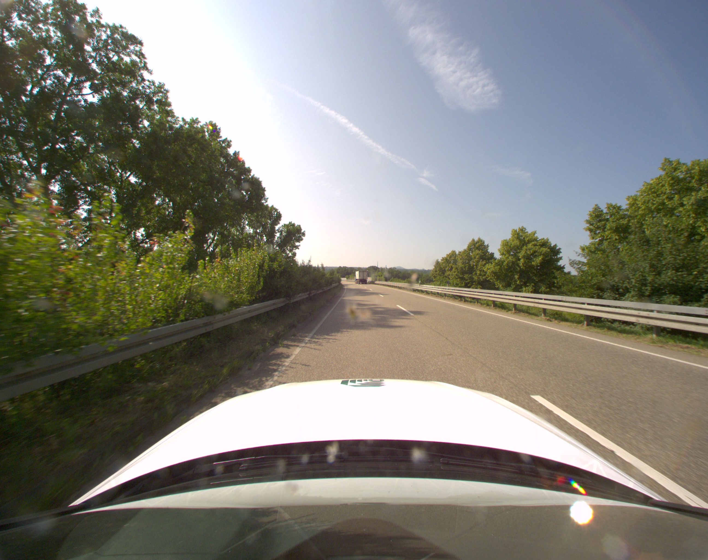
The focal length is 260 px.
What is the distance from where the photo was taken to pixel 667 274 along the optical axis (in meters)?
7.71

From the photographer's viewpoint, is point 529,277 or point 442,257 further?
point 442,257

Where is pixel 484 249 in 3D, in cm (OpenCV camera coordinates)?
(2040, -464, 4303)

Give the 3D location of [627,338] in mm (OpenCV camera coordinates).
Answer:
(7000, 1535, 6906)

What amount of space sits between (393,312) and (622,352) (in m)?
7.68

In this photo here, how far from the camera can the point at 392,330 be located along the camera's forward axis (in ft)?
25.7

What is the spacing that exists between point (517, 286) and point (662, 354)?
26.6 metres

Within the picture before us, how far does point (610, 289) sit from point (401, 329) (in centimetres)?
810

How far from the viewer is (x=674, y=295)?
25.6ft

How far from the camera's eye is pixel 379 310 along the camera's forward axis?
42.2 ft

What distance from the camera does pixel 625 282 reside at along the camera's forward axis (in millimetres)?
8749

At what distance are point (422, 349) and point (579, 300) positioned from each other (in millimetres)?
7144

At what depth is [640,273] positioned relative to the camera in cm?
851

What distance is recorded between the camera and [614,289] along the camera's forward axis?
954 centimetres

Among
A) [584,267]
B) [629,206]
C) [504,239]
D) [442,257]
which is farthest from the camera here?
[442,257]

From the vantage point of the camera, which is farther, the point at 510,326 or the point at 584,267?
the point at 584,267

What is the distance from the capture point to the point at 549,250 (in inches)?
1026

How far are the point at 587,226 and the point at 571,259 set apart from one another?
9.44 meters

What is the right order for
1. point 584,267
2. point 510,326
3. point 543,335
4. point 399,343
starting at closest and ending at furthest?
point 399,343 → point 543,335 → point 510,326 → point 584,267

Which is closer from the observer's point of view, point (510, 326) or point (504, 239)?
point (510, 326)

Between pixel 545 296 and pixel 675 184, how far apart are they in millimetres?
11551

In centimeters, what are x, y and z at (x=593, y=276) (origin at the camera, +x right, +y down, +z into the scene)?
(885, -7, 997)

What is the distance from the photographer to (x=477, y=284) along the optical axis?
40.8m
